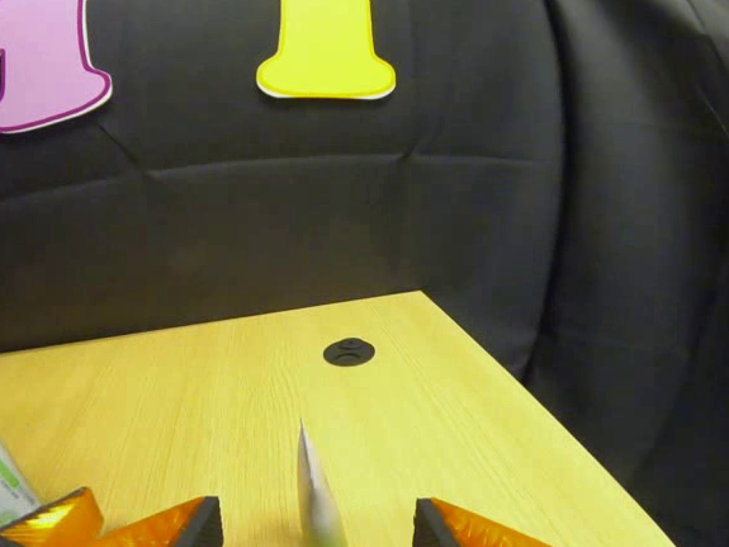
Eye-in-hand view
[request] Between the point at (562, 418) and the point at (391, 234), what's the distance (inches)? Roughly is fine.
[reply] 19 in
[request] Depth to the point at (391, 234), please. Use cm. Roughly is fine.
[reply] 54 cm
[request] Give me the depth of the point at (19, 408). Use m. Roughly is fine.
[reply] 0.31 m
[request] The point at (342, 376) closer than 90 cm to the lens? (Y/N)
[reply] Y
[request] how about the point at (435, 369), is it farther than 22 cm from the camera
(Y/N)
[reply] Y
